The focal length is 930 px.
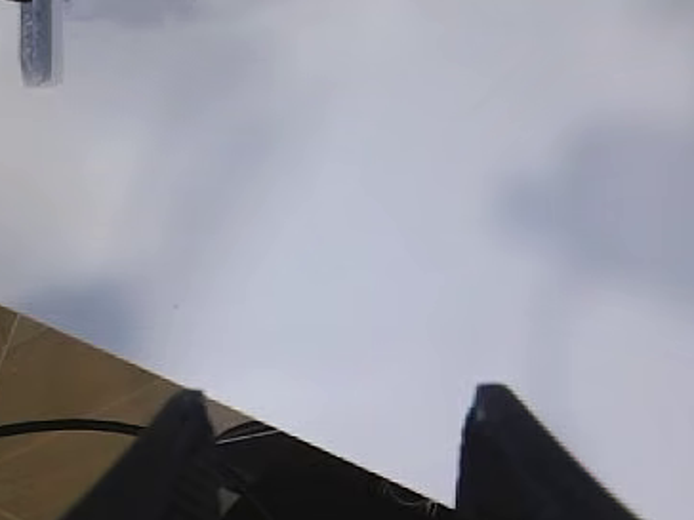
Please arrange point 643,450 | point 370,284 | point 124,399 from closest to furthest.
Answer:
1. point 643,450
2. point 370,284
3. point 124,399

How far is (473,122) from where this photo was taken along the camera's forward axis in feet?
1.382

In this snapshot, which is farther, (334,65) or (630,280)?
(334,65)

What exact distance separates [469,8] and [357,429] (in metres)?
0.199

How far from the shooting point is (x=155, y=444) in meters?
0.100

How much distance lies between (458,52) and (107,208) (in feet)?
0.639

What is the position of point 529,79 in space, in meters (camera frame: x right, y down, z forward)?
(0.081, -0.081, 0.415)

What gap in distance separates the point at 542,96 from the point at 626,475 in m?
0.164

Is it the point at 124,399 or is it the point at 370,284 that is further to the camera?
the point at 124,399

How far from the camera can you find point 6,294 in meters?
0.494

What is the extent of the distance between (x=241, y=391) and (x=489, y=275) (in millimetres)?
129

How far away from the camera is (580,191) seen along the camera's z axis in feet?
1.319

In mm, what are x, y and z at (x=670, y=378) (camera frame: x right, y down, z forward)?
(130, 47, 381)

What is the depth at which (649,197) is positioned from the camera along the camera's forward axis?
0.392 meters

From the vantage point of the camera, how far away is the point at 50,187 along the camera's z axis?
49.3 cm

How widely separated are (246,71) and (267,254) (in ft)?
0.308

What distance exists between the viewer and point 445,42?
0.431 meters

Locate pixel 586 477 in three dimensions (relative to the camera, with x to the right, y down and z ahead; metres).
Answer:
(0.024, 0.022, 0.095)

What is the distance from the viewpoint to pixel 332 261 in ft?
1.429

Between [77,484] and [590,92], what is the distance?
45.86 inches

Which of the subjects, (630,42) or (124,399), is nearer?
(630,42)

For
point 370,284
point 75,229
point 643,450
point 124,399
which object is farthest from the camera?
point 124,399

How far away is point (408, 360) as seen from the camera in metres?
0.418
